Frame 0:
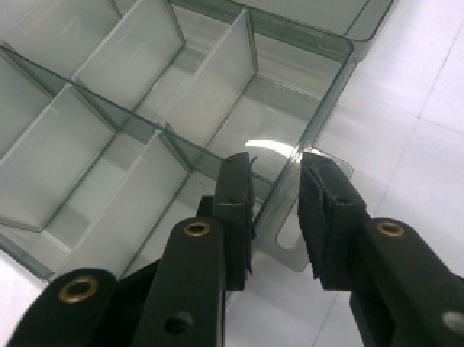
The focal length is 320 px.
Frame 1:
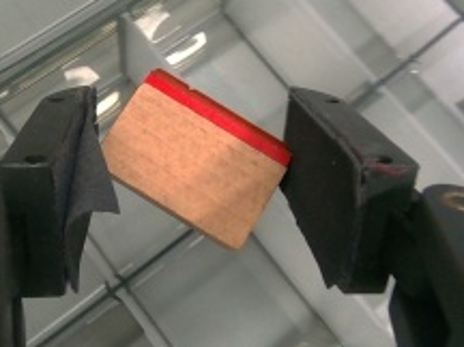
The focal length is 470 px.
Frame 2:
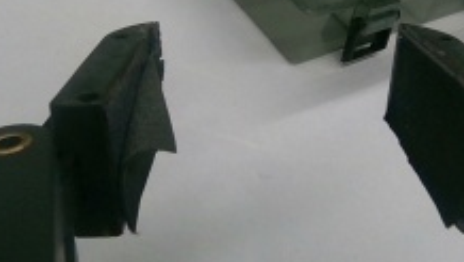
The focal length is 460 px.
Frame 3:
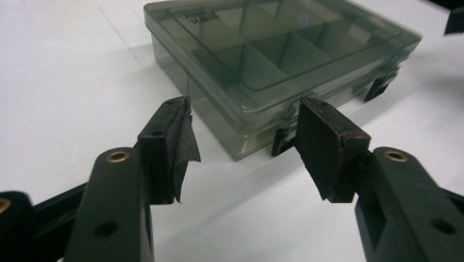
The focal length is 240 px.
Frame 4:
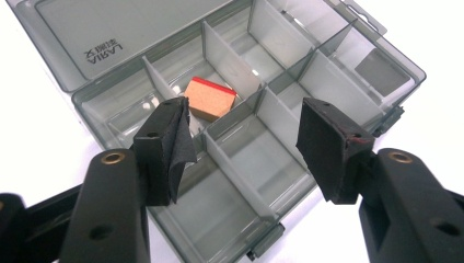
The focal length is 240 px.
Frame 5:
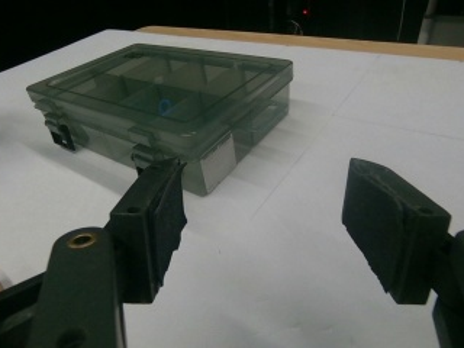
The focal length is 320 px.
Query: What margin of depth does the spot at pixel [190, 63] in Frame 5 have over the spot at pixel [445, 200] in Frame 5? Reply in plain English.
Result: By about 11.5 cm.
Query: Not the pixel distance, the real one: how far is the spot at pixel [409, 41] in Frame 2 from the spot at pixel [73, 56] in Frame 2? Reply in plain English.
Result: The distance is about 14.6 cm.
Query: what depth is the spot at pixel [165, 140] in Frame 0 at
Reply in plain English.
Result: Around 12.1 cm.
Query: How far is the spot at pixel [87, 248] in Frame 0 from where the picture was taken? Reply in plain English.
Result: It's 10.9 cm away.
